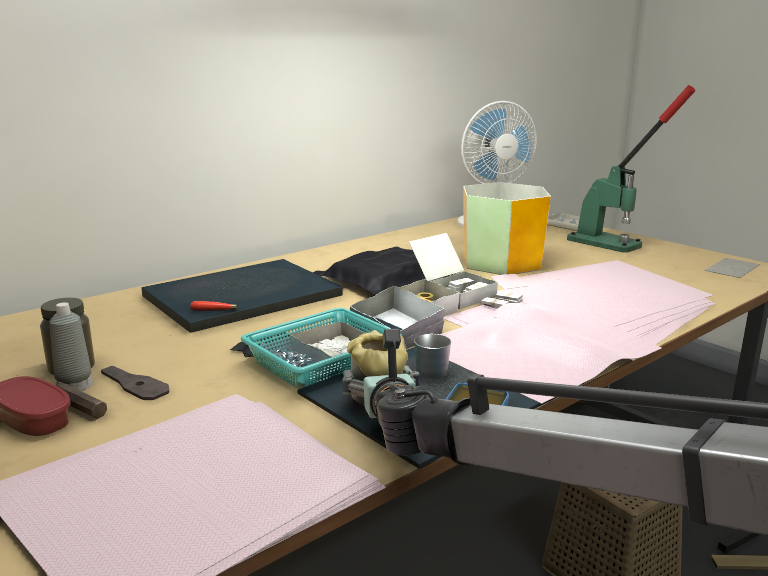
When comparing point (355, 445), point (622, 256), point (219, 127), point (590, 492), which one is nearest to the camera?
point (355, 445)

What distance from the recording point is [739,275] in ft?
6.080

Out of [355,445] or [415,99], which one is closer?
[355,445]

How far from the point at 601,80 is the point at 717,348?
1234 mm

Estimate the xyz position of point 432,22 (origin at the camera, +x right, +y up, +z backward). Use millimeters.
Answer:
(154, 844, -2270)

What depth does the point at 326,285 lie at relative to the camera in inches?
66.81

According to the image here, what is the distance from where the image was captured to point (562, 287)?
1730 mm

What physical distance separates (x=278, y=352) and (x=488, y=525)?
1043 millimetres

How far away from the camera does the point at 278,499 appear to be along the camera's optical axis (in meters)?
0.930

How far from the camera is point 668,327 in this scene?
151.2 centimetres

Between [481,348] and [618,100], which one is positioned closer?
[481,348]

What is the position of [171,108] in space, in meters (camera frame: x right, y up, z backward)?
(-0.531, 0.448, -1.783)

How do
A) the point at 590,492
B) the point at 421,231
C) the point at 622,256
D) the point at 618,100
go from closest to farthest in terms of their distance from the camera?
1. the point at 590,492
2. the point at 622,256
3. the point at 421,231
4. the point at 618,100

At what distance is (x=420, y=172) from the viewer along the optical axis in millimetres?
2402

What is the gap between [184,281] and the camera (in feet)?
5.645

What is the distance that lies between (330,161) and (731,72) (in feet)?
5.564

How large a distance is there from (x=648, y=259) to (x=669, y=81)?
4.336 ft

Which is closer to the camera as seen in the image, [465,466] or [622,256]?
[622,256]

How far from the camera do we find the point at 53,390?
3.775 ft

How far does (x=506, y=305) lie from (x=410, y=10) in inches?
44.03

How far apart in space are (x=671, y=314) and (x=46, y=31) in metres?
1.502

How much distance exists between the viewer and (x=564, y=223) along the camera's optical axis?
2.300 m

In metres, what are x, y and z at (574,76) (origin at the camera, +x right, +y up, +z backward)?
(0.753, 0.836, -2.822)
